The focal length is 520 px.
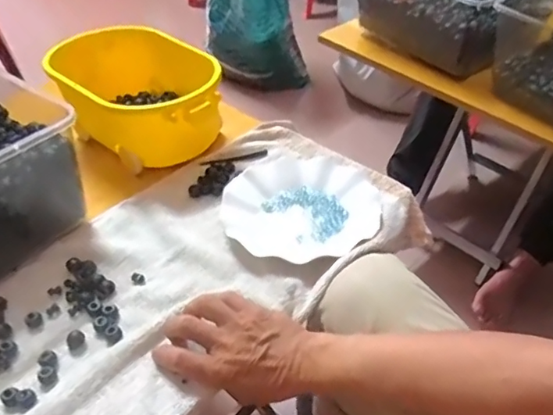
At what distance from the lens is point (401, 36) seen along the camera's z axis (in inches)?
36.18

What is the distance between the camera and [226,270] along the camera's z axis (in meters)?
0.58

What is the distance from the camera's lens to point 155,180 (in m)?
0.72

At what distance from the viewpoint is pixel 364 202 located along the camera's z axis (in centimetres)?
62.6

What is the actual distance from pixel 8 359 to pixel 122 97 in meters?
0.43

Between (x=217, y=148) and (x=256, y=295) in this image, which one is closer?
(x=256, y=295)

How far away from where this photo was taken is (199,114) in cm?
66.3

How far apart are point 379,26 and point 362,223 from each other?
50.4 centimetres

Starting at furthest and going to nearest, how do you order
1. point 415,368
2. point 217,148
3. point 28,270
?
point 217,148 → point 28,270 → point 415,368

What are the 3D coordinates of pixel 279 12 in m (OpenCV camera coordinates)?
(0.018, -0.574, 1.632)

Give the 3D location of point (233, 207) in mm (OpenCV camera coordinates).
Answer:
(-48, 2, 631)

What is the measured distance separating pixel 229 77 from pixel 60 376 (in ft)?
4.71

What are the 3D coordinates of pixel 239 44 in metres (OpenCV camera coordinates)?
(-0.097, -0.465, 1.593)

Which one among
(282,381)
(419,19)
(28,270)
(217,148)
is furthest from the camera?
(419,19)

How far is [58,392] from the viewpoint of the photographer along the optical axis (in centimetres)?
47.7

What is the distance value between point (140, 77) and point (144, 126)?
0.18 m

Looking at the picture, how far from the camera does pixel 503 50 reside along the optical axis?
77.9 cm

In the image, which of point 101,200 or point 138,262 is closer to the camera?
point 138,262

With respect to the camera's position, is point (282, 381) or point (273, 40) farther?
point (273, 40)

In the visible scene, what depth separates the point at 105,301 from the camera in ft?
1.84

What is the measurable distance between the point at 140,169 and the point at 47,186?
0.416 ft

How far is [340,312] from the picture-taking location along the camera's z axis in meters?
0.51

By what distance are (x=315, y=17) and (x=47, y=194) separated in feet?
6.09
